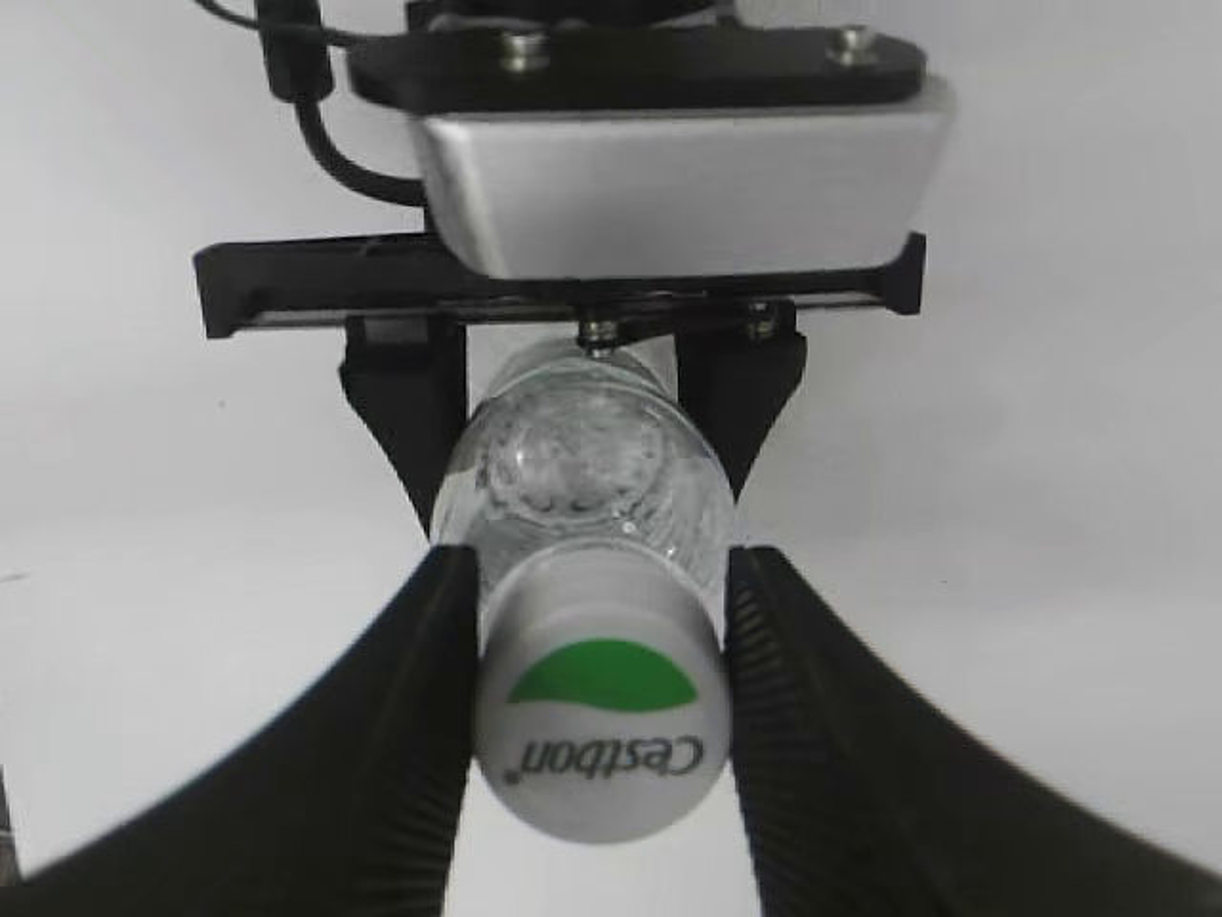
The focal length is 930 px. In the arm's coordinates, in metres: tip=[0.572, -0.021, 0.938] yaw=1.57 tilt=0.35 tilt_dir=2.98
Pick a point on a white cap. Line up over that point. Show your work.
White cap: pixel (604, 736)
Spot straight below the gripper: (607, 619)
Error right in the picture ≈ -0.002 m
Error up in the picture ≈ -0.006 m
Picture right, in the arm's axes = (cos(yaw), sin(yaw)) = (cos(1.57), sin(1.57)) = (0.001, 1.000)
Picture up, in the arm's axes = (-sin(yaw), cos(yaw)) = (-1.000, 0.001)
Move = error right * picture right + error up * picture up = -0.002 * (0.001, 1.000) + (-0.006) * (-1.000, 0.001) = (0.006, -0.002) m
New position = tip + move = (0.572, -0.021) + (0.006, -0.002) = (0.578, -0.023) m
Length of the move = sqrt(0.006^2 + (-0.002)^2) = 0.006 m
Lined up to begin with (within 0.02 m)? 0.006 < 0.02, so yes
